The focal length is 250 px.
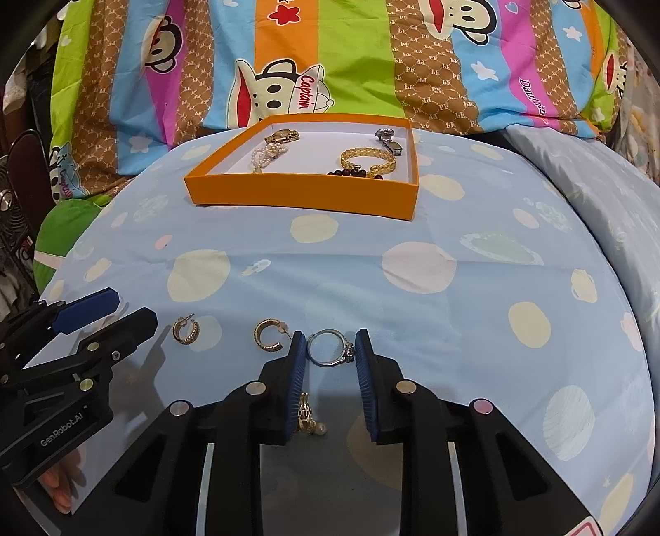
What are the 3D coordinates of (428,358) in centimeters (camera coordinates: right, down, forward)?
(4.9, 4.1, 11.8)

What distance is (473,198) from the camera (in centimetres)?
20.7

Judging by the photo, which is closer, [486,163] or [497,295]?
[497,295]

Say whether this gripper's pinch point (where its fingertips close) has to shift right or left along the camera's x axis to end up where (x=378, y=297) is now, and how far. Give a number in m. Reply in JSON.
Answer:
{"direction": "right", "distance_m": 0.025}

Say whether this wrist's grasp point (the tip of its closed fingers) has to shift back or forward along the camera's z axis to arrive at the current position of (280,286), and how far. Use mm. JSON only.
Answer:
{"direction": "forward", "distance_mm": 23}

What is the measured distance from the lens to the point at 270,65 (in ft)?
1.192

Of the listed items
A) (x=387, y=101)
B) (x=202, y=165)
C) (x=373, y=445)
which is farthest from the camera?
(x=387, y=101)

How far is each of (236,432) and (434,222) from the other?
186mm

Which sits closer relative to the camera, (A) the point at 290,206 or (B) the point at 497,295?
(B) the point at 497,295

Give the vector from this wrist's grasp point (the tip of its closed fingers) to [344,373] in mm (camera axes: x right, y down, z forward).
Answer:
(5, 9, -13)

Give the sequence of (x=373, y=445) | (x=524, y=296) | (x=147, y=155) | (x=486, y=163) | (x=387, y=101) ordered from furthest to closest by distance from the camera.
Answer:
(x=147, y=155) > (x=387, y=101) > (x=486, y=163) > (x=524, y=296) > (x=373, y=445)

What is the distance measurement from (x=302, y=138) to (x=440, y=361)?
0.321m

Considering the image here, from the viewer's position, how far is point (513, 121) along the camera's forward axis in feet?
1.025

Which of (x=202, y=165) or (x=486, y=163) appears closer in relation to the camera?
(x=202, y=165)

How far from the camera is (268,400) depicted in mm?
73

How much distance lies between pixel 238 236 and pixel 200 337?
0.279 ft

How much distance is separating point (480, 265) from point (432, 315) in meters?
0.059

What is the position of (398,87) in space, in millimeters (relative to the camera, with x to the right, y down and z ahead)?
(129, -367, 379)

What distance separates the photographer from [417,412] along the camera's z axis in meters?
0.063

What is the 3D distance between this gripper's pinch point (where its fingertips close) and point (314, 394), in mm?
28

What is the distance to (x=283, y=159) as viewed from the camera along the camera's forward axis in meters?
0.271

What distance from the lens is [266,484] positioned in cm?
8.2

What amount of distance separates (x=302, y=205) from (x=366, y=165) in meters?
0.097

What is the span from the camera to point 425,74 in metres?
0.350

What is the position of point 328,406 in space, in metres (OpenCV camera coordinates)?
(-0.001, 0.059, 0.106)

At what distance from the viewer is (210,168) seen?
23.0 cm

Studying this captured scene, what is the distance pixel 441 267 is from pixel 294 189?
122 millimetres
